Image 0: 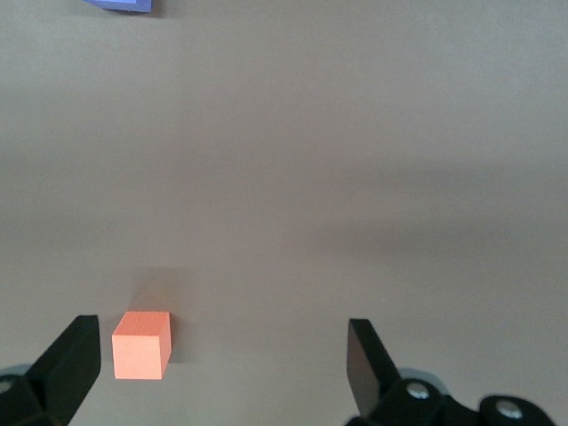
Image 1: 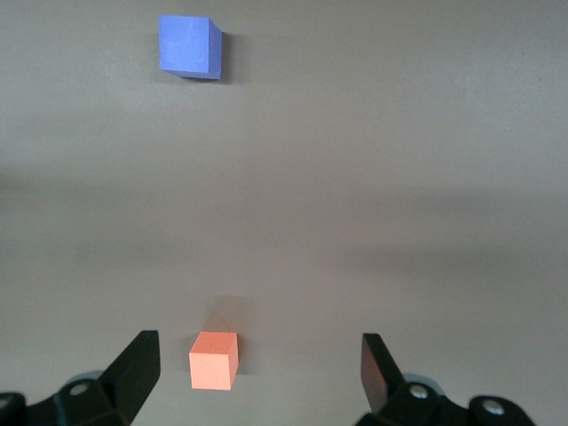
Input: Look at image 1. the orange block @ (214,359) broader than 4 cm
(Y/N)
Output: Y
